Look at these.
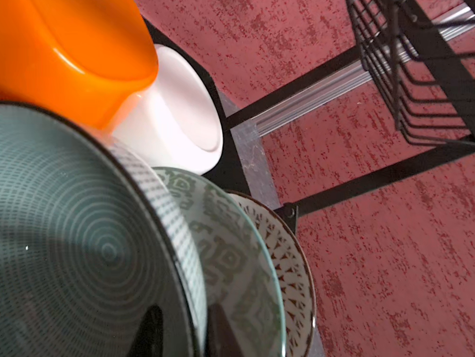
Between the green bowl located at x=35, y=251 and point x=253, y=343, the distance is 9 cm.
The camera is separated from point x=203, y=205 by 15 cm.
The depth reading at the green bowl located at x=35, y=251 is 11 cm.
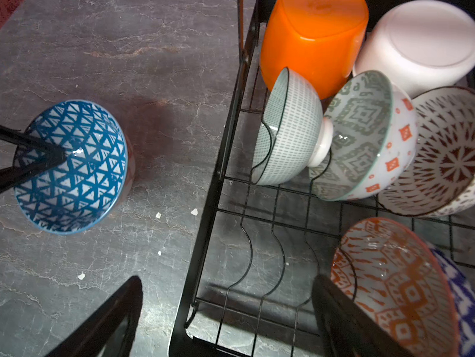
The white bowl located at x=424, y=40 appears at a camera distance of 22 cm.
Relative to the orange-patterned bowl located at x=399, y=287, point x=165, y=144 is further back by 9 cm.
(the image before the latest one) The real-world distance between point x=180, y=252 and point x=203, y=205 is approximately 8 cm.
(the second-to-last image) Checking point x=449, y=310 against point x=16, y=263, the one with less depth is point x=16, y=263.
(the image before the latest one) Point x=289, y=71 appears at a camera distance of 65 cm.
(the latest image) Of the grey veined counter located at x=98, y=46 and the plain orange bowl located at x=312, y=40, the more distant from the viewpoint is the grey veined counter.
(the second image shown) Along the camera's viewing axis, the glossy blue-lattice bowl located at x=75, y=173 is 21 cm out.
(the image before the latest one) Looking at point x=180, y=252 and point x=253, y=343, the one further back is point x=253, y=343.
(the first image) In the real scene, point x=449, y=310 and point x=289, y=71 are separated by 44 cm, point to point.
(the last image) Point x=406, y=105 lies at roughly 16 cm from the camera.
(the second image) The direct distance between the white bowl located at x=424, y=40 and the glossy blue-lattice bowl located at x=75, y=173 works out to 40 cm.
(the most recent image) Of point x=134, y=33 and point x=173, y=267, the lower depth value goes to point x=173, y=267.
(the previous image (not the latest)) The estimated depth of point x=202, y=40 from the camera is 51 cm.
